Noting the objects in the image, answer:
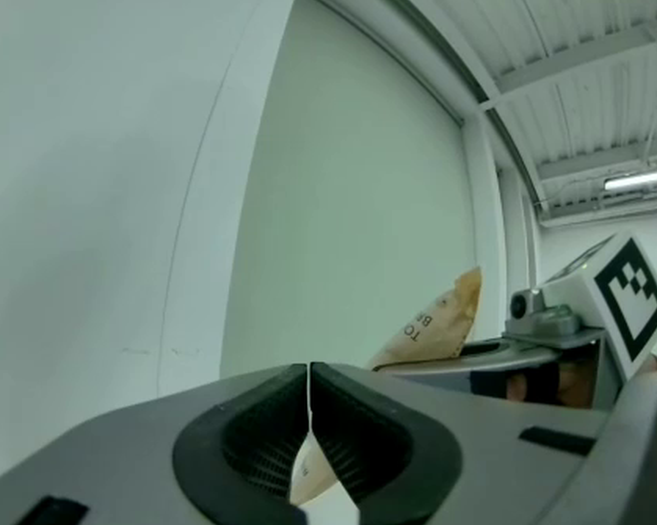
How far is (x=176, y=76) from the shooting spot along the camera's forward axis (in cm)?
30.3

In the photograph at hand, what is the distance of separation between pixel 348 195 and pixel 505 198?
233.8 centimetres

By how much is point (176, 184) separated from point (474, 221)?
1707 mm

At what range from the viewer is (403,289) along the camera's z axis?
0.881m

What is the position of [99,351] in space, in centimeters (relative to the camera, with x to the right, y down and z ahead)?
(-31.1, 12.7, 23.0)

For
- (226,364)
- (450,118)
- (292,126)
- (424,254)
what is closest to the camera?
(226,364)

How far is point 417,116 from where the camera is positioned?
113.9cm

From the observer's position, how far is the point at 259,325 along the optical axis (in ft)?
1.708

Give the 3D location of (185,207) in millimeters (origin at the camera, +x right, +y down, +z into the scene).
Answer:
(-218, -84, 320)

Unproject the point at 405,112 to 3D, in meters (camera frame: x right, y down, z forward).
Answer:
(0.399, -0.757, 1.055)

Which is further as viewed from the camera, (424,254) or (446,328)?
(424,254)

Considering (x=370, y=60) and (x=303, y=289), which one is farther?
(x=370, y=60)

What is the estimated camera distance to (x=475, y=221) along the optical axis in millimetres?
1477

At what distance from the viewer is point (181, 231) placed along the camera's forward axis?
314 millimetres

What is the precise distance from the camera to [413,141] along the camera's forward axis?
3.454ft

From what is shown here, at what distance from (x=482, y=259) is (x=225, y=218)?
5.189ft

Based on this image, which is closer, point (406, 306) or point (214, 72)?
point (214, 72)

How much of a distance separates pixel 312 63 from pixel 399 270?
828mm

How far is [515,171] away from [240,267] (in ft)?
9.566

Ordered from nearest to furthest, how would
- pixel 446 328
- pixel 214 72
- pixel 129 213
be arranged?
pixel 446 328 < pixel 129 213 < pixel 214 72

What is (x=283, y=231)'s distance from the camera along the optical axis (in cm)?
57.9

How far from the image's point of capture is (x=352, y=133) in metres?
0.777

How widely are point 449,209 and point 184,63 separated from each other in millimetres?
1309
